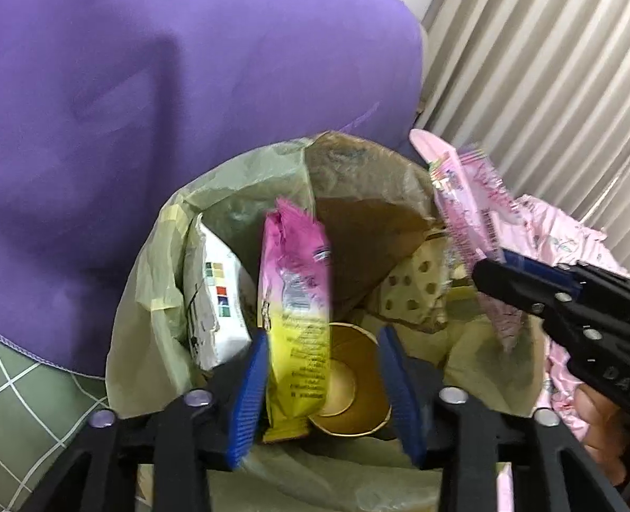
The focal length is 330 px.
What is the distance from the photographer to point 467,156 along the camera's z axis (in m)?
0.14

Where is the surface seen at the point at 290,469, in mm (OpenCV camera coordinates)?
(-10, 80, 103)

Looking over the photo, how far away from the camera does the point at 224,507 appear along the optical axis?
108 mm

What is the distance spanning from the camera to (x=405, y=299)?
0.22 metres

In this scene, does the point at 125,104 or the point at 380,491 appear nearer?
the point at 380,491

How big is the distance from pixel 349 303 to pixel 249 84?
182mm

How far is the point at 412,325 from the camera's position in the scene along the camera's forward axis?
215 millimetres

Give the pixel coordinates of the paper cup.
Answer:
(352, 386)

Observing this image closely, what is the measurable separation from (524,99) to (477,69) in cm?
30.7

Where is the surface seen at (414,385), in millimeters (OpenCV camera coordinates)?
(27, 35, 81)

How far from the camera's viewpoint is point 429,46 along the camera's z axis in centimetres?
144.4

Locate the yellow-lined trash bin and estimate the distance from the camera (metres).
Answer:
[240,497], 0.111 metres

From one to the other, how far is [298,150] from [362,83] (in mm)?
321

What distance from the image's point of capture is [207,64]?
16.6cm

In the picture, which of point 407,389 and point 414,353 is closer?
point 407,389

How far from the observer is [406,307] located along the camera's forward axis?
220 millimetres

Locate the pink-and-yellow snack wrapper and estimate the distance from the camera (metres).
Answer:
(296, 312), 0.161 metres

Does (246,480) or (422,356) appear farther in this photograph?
(422,356)

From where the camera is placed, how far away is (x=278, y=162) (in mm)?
187

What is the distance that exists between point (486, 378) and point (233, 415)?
14.4 centimetres
